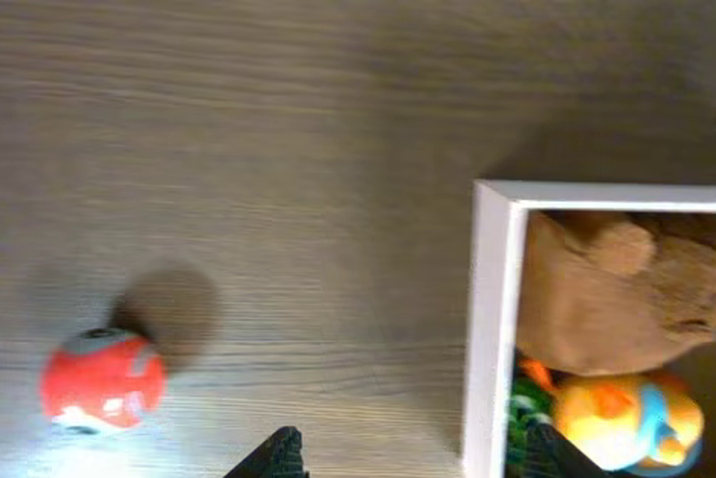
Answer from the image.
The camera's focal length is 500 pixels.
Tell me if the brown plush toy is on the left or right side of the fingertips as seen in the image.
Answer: Right
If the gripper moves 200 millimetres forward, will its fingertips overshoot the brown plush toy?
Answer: Yes
